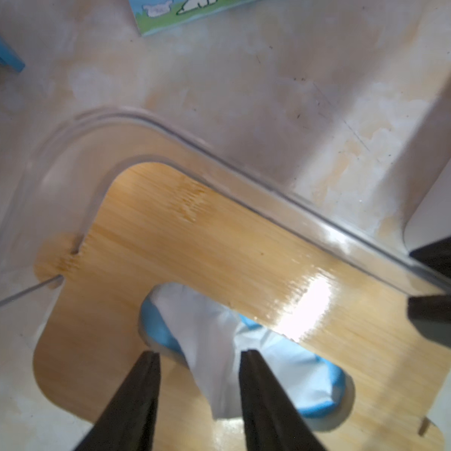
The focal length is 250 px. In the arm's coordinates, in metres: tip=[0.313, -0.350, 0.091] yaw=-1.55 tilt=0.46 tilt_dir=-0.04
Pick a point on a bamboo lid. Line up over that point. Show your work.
Bamboo lid: at (183, 242)
Where the gripper would land: (197, 361)
Gap right in the image ≈ -0.004 m
Gap up in the image ≈ 0.043 m
Image right, in the arm's axes = (cos(yaw), sin(yaw)) = (cos(-1.55), sin(-1.55)) = (0.021, -1.000)
Image up, in the arm's axes = (-sin(yaw), cos(yaw)) = (1.000, 0.021)
Move = gap right · image right + gap up · image up = -0.004 · (0.021, -1.000) + 0.043 · (1.000, 0.021) = (0.043, 0.005) m
Goal = tip + move = (0.313, -0.350) + (0.043, 0.005) = (0.356, -0.345) m
Distance to move = √(0.043² + 0.005²) = 0.043 m
Lined up before moving (within 0.02 m)? 0.043 ≥ 0.02, so no
